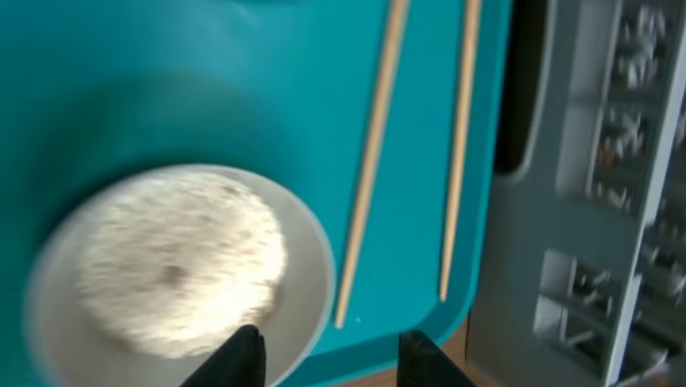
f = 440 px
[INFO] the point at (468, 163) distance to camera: 27.8 cm.
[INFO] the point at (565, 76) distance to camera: 23.8 cm.
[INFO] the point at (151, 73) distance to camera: 19.2 cm.
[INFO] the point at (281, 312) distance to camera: 23.0 cm.
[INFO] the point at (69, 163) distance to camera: 18.9 cm.
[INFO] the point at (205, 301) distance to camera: 21.5 cm.
